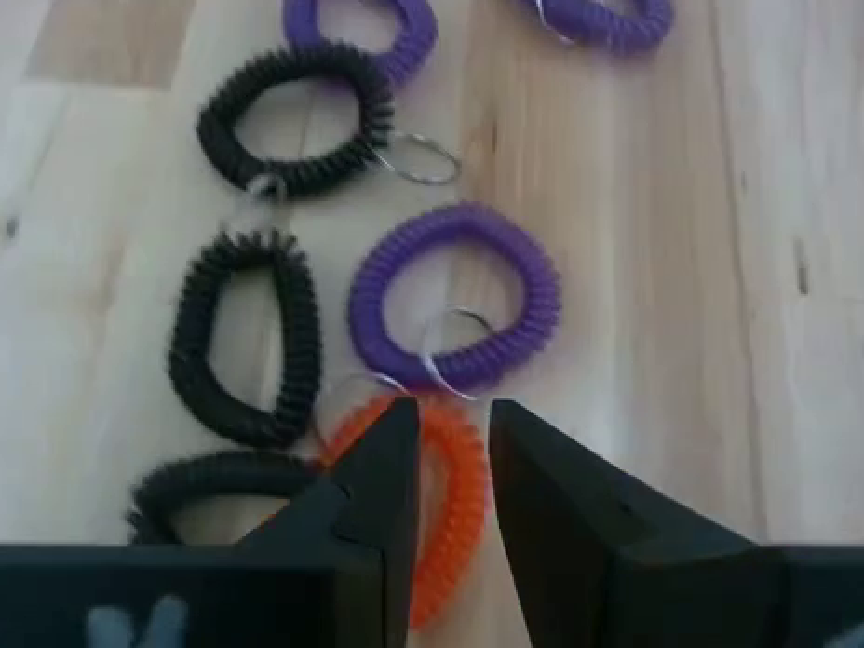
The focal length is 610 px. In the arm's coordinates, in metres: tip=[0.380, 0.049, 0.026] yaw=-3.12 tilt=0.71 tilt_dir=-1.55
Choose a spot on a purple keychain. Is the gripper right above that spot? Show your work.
Purple keychain: at (466, 367)
Where the gripper would land: (441, 447)
Error right in the picture ≈ 0.006 m
Error up in the picture ≈ 0.019 m
Picture right, in the arm's axes = (cos(yaw), sin(yaw)) = (cos(-3.12), sin(-3.12)) = (-1.000, -0.022)
Picture up, in the arm's axes = (-sin(yaw), cos(yaw)) = (0.022, -1.000)
Move = error right * picture right + error up * picture up = 0.006 * (-1.000, -0.022) + 0.019 * (0.022, -1.000) = (-0.006, -0.019) m
New position = tip + move = (0.380, 0.049) + (-0.006, -0.019) = (0.374, 0.030) m
Length of the move = sqrt((-0.006)^2 + (-0.019)^2) = 0.01992 m
Lined up (within 0.02 m)? 0.01992 < 0.02, so yes
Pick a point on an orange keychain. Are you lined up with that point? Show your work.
Orange keychain: at (451, 444)
Where the gripper would land: (441, 447)
Error right in the picture ≈ 0.003 m
Error up in the picture ≈ 0.000 m
Picture right, in the arm's axes = (cos(yaw), sin(yaw)) = (cos(-3.12), sin(-3.12)) = (-1.000, -0.022)
Picture up, in the arm's axes = (-sin(yaw), cos(yaw)) = (0.022, -1.000)
Move = error right * picture right + error up * picture up = 0.003 * (-1.000, -0.022) + 0.000 * (0.022, -1.000) = (-0.003, 0.000) m
New position = tip + move = (0.380, 0.049) + (-0.003, 0.000) = (0.377, 0.049) m
Length of the move = sqrt((-0.003)^2 + 0.000^2) = 0.003 m
Lined up (within 0.02 m)? 0.003 < 0.02, so yes
